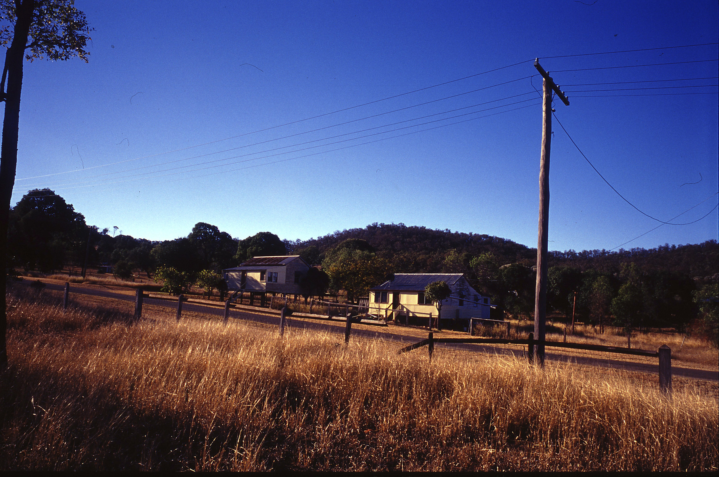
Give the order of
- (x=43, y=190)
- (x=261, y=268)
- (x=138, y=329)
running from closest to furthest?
(x=138, y=329) < (x=43, y=190) < (x=261, y=268)

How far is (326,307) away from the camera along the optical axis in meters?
35.4

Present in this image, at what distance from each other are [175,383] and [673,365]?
19728mm

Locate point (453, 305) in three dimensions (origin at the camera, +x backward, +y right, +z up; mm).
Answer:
(-35938, 8645, -6148)

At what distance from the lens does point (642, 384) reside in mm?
6570

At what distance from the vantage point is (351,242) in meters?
72.8

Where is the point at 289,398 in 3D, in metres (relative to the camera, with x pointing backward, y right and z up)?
(-5.36, -0.96, -2.19)

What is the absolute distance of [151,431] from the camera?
3.95 m

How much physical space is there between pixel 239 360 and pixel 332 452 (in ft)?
8.16

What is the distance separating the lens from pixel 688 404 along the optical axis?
5348 millimetres

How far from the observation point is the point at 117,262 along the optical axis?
53.8 metres

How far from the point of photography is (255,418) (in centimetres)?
438

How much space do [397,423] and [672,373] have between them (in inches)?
558

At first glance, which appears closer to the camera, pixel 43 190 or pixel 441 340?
pixel 441 340

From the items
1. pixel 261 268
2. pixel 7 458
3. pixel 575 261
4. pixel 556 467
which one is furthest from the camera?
pixel 575 261

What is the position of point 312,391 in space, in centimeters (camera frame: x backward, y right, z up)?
(-544, -66, -214)

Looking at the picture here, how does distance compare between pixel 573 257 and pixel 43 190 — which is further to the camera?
pixel 573 257

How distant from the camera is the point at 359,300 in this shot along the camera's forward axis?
4712cm

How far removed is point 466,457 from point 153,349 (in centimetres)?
519

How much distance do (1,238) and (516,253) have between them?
72947mm

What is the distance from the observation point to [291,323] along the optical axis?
66.5ft

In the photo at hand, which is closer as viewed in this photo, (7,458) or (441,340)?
(7,458)

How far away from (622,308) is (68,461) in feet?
120
